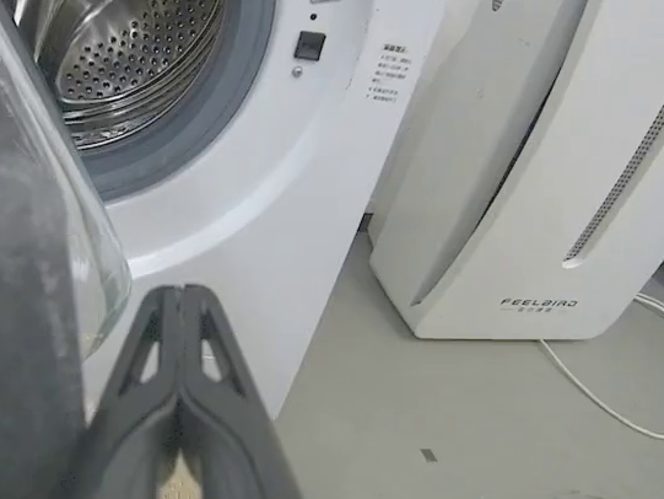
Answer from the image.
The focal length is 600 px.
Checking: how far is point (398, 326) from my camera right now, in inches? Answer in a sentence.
The camera sees point (398, 326) at a depth of 41.6 in.
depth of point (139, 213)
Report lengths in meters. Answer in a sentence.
The camera sees point (139, 213) at a depth of 0.526 m.
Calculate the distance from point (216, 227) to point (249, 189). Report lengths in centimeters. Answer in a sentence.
A string stretched from point (216, 227) to point (249, 189) would measure 4.8 cm.
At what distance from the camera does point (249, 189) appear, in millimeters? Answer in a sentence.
From the lens, point (249, 189) is about 552 mm away.
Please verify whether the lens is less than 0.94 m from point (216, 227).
Yep.
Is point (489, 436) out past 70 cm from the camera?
Yep.
